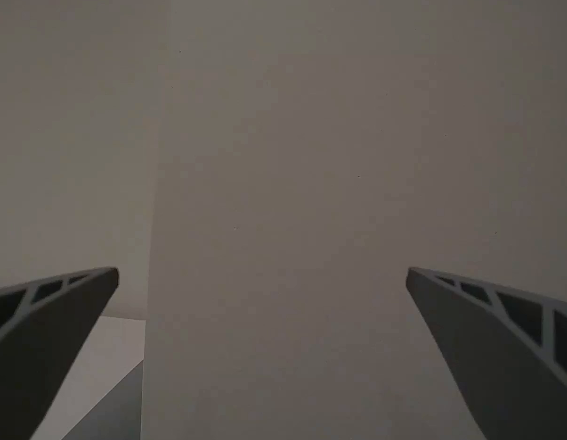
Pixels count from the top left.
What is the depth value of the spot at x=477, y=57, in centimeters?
approx. 21 centimeters
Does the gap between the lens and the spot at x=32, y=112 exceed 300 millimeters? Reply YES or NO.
YES
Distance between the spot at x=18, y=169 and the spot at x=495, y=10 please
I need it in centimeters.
approx. 49 centimeters
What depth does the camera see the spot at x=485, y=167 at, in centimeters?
approx. 21 centimeters
